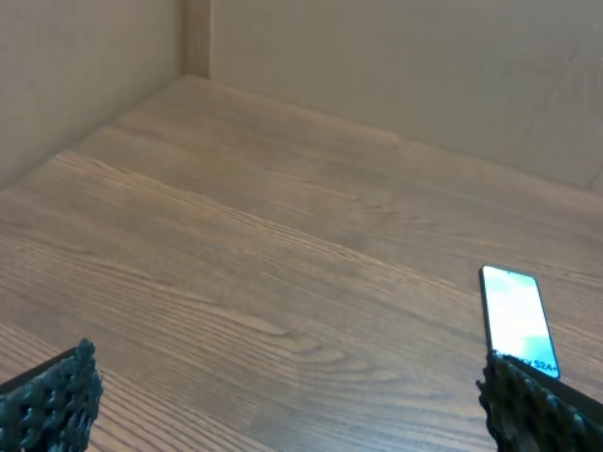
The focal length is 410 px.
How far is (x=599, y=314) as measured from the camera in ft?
1.787

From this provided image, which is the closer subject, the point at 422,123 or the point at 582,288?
the point at 582,288

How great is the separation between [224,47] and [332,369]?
0.709m

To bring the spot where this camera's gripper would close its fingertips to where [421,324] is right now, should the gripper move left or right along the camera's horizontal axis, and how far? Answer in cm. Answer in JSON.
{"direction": "right", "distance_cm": 14.7}

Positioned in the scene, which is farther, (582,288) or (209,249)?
(582,288)

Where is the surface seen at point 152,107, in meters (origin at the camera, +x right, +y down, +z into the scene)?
(-0.293, -0.233, 0.795)

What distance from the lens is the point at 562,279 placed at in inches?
23.02

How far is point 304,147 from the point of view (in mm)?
756

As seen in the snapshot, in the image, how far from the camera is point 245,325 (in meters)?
0.459

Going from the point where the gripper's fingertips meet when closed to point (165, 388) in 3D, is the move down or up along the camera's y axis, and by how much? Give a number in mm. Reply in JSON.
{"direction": "down", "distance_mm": 125}

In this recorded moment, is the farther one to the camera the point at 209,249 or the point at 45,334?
the point at 209,249

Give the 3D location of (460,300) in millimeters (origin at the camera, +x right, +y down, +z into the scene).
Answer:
(205, 97, 530)

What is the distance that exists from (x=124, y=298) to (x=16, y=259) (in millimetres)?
148

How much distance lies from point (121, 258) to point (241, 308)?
16.8 centimetres

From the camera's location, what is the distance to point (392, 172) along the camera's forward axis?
0.733 m

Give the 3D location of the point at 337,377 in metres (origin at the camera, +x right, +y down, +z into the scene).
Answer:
(0.037, 0.159, 0.427)

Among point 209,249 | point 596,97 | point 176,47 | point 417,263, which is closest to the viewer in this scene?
point 209,249

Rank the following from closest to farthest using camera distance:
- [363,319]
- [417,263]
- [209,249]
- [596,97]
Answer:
[363,319], [209,249], [417,263], [596,97]

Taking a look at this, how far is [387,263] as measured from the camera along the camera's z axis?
0.563m

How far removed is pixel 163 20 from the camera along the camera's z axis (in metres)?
0.822

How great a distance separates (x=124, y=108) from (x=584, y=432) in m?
0.853

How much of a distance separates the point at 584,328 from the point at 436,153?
0.405 metres

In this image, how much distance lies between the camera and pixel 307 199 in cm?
64.5

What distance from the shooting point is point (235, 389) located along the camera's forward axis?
402 mm

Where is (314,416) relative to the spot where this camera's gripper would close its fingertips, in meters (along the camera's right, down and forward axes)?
(0.015, 0.151, 0.299)

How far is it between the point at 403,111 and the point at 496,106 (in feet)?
0.549

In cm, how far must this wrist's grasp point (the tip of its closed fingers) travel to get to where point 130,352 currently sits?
37.7
